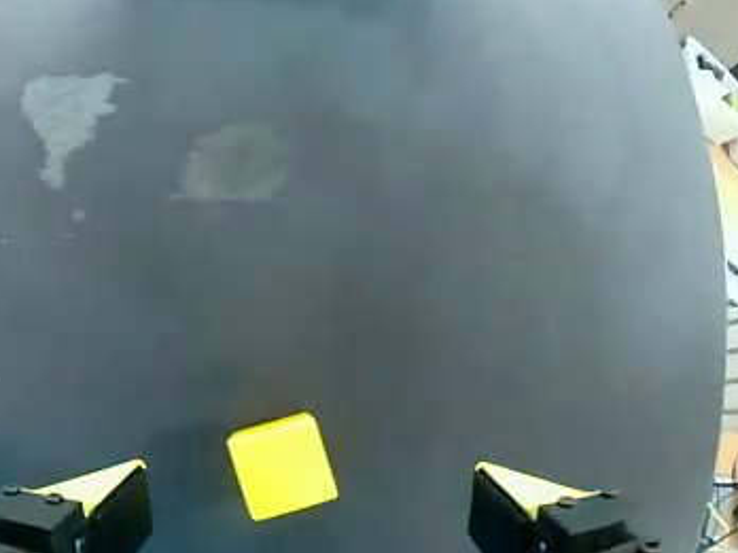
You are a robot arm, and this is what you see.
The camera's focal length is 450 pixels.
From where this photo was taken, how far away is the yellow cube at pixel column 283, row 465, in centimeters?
The camera is 13.6 cm from the yellow cube at pixel column 283, row 465.
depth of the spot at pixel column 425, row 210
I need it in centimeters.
20.3 cm from the camera.
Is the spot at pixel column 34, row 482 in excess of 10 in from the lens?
No
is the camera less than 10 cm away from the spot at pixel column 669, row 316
No
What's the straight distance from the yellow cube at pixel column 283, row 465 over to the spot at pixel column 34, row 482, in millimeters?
Just about 115 mm.
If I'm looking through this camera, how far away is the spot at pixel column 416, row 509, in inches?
6.7 in.
